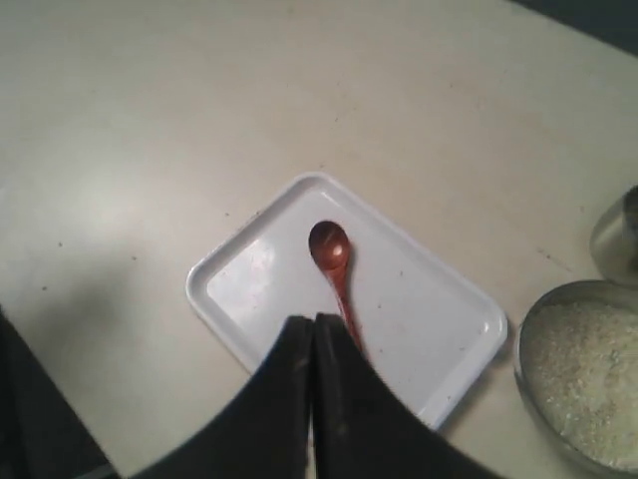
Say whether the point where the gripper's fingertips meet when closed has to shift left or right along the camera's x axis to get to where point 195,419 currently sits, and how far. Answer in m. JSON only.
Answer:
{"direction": "left", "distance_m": 0.104}

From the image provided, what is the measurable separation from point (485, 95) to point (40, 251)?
53.2 centimetres

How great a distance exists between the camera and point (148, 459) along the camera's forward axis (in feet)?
1.346

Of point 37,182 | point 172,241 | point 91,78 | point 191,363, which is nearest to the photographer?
point 191,363

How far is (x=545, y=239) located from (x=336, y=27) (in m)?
0.393

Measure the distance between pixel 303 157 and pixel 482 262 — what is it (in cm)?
22.7

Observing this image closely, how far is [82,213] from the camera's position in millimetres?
549

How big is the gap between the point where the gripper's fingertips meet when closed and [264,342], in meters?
0.350

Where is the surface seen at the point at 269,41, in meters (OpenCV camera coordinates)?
(-0.065, -0.243, 0.673)

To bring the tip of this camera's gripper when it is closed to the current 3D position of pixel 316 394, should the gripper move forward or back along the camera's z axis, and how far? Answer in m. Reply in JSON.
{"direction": "back", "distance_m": 0.026}

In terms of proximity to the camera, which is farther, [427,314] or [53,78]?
[53,78]

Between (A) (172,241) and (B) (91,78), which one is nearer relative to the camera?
(A) (172,241)

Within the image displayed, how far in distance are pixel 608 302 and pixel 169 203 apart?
43.4cm

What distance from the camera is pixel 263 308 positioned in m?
0.473

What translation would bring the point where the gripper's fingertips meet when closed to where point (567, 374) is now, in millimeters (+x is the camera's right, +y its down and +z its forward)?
(194, 88, 263)

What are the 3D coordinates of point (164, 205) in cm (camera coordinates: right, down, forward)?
(-16.9, -1.6, 54.5)

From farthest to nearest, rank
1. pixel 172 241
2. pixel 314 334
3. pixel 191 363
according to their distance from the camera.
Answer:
1. pixel 172 241
2. pixel 191 363
3. pixel 314 334

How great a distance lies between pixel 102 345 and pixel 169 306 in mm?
69

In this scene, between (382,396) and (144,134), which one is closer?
(382,396)

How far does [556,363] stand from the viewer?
385 millimetres

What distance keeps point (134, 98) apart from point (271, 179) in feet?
0.762

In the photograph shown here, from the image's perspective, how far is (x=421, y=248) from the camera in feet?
1.580

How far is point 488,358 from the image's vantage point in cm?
42.2

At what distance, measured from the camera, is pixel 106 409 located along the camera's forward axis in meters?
0.434

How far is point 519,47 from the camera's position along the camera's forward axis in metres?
0.625

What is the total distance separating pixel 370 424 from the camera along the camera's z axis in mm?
72

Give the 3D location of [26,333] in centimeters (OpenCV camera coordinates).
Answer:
(-28.1, 11.0, 48.0)
